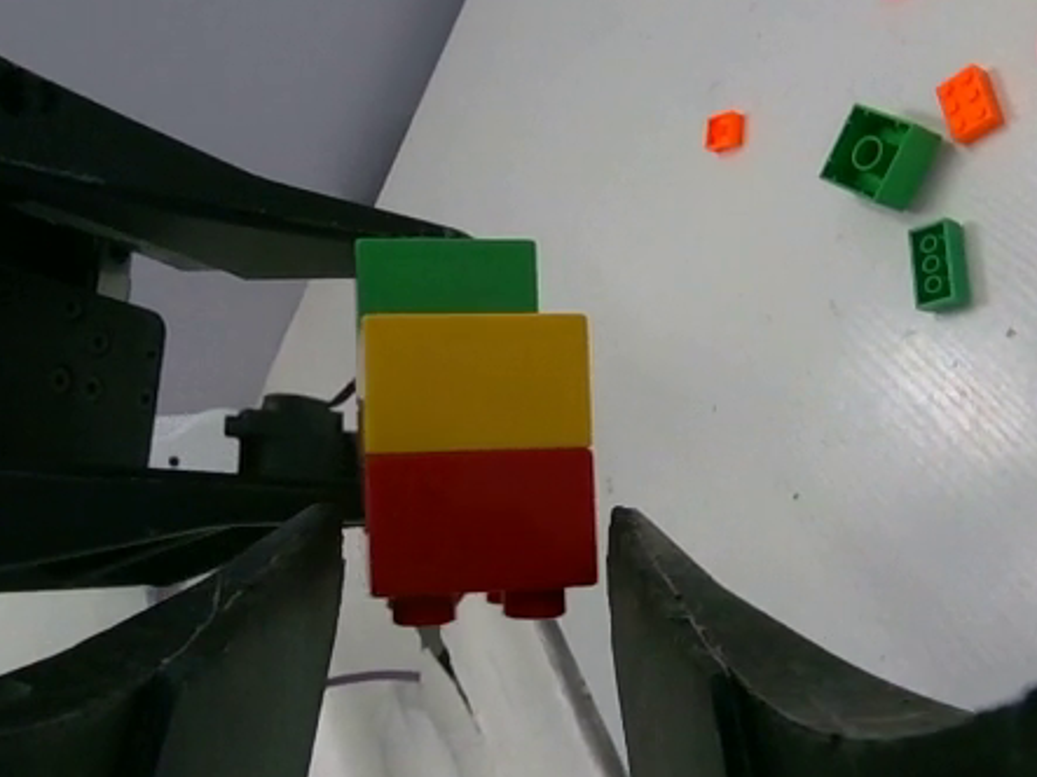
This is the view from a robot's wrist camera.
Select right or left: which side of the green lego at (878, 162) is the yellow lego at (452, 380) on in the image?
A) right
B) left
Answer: B
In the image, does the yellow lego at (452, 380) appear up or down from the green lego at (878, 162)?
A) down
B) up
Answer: A
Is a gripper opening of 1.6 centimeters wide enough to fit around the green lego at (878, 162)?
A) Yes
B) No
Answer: B
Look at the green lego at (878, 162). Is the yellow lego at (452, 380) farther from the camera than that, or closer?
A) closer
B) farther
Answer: A
